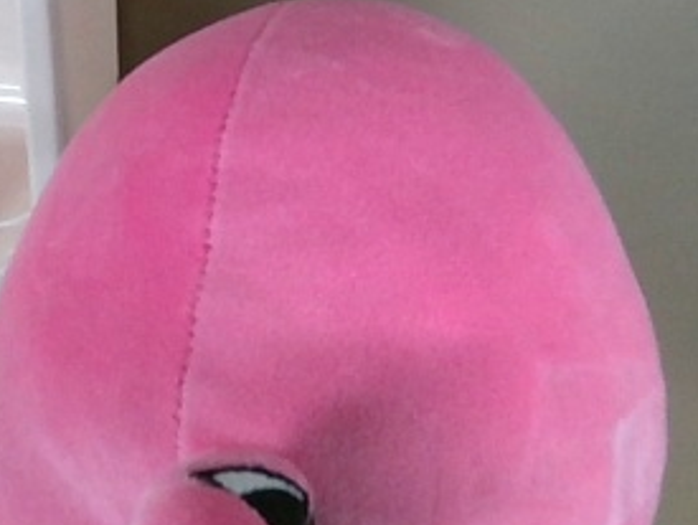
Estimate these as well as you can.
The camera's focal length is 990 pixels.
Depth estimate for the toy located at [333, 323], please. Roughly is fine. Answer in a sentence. In this image, the depth of the toy located at [333, 323] is roughly 7 inches.
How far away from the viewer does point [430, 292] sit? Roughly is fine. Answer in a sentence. From the viewpoint of this photo, point [430, 292] is 7 inches away.
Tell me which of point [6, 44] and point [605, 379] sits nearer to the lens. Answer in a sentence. Between point [6, 44] and point [605, 379], the one that comes first in depth is point [605, 379].
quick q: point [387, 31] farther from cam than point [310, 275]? Yep
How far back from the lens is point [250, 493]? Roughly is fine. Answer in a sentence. The range from the camera to point [250, 493] is 5 inches.
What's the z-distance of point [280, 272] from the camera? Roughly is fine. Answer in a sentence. Point [280, 272] sits 7 inches from the camera.
